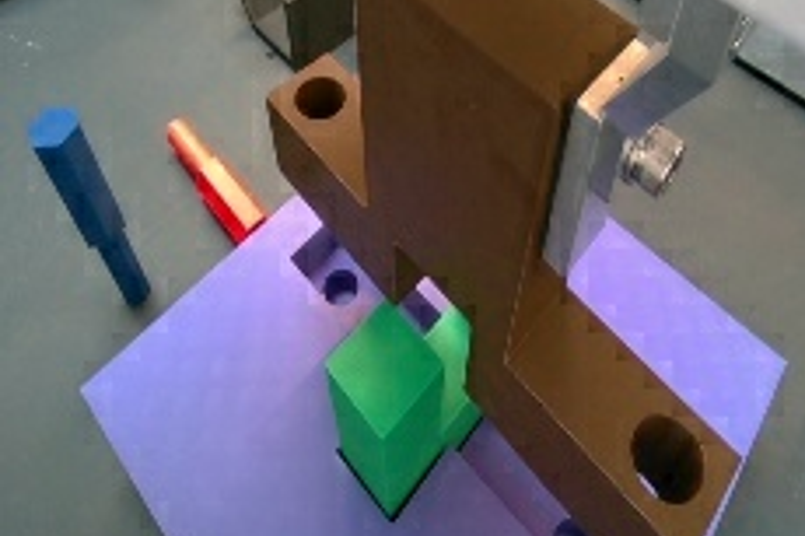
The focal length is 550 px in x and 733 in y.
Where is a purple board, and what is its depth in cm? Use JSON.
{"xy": [218, 415], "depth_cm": 23.5}
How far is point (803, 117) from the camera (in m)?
0.419
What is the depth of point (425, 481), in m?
0.226
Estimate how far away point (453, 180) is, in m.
0.146
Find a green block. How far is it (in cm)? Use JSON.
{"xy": [386, 383], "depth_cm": 18.7}
